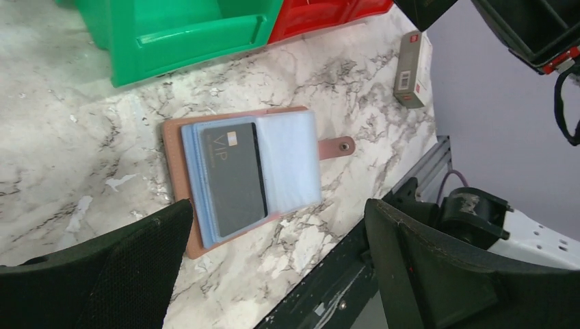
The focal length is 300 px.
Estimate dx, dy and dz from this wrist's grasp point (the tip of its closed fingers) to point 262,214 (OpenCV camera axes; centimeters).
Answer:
(-2.0, 2.3, 11.7)

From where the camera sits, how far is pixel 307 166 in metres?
0.288

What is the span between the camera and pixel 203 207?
222mm

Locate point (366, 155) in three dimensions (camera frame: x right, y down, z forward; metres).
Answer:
(0.105, -0.018, 0.425)

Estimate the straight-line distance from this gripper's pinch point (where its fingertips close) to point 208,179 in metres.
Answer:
0.095

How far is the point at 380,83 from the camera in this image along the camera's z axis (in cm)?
45.0

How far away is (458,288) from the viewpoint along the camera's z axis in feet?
0.224

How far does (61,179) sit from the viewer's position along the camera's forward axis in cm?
16.7

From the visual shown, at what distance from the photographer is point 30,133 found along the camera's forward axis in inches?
6.16

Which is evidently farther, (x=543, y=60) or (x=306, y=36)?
(x=306, y=36)

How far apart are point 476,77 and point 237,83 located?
0.550 meters

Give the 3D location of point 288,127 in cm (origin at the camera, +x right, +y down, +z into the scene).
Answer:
(-0.4, -3.8, 27.5)

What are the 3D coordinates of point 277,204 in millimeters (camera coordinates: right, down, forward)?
(-15, 34, 279)

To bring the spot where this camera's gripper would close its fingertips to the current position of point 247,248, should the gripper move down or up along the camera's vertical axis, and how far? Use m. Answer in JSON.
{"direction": "down", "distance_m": 0.054}

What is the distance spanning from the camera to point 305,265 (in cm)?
33.1

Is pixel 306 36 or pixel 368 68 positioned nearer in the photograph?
pixel 306 36

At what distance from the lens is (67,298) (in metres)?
0.065

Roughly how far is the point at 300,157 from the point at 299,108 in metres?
0.056

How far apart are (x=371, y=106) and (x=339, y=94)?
0.080 meters

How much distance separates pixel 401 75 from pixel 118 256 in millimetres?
490

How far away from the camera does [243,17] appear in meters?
0.203

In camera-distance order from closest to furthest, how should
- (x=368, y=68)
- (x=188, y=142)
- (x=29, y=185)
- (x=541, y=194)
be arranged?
(x=29, y=185) < (x=188, y=142) < (x=368, y=68) < (x=541, y=194)

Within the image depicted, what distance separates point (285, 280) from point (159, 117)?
20.3cm

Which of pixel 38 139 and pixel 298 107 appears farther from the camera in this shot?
pixel 298 107

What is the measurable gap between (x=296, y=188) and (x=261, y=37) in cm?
13.7

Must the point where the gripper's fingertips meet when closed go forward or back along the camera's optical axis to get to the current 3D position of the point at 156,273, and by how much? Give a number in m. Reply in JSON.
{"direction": "back", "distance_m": 0.042}

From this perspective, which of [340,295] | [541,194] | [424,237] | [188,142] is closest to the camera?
[424,237]
